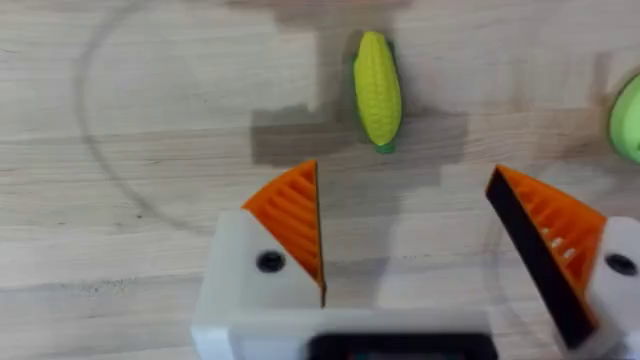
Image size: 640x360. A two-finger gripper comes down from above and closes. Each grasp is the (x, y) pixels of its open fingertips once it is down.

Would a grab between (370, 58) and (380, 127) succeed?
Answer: No

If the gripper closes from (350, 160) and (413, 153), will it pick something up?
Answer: No

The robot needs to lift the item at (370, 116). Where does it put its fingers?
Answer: [[343, 102], [409, 92]]

